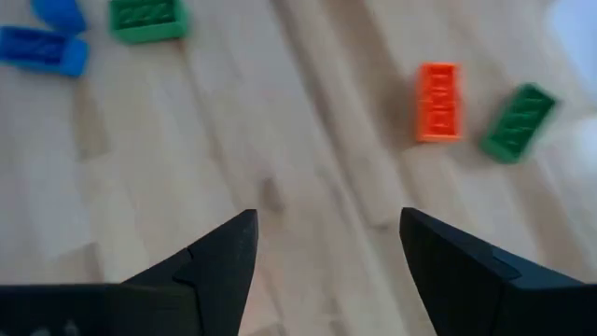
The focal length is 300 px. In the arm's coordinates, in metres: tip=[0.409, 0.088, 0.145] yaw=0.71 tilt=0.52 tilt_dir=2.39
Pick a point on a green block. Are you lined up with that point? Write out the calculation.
Green block: pixel (506, 141)
Going straight down, the gripper lands at: (326, 218)
Offset right in the picture ≈ 0.148 m
Offset up in the picture ≈ 0.063 m
Picture right, in the arm's axes = (cos(yaw), sin(yaw)) = (cos(0.71), sin(0.71)) = (0.758, 0.652)
Picture up, in the arm's axes = (-sin(yaw), cos(yaw)) = (-0.652, 0.758)
Move = offset right × picture right + offset up × picture up = 0.148 × (0.758, 0.652) + 0.063 × (-0.652, 0.758) = (0.071, 0.144) m
Goal = tip + move = (0.409, 0.088) + (0.071, 0.144) = (0.480, 0.232) m
Length of the move = √(0.071² + 0.144²) = 0.161 m
Lined up (within 0.02 m)? 0.161 ≥ 0.02, so no
